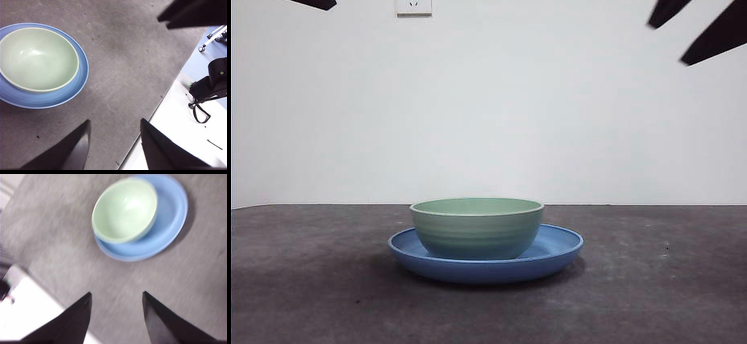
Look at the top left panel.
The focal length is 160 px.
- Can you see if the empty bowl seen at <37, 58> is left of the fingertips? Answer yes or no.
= Yes.
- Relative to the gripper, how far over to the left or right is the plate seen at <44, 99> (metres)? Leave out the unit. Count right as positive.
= -0.125
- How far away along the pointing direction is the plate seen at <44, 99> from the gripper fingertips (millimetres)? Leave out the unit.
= 147
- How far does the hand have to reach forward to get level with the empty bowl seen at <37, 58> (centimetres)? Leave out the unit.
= 22.7
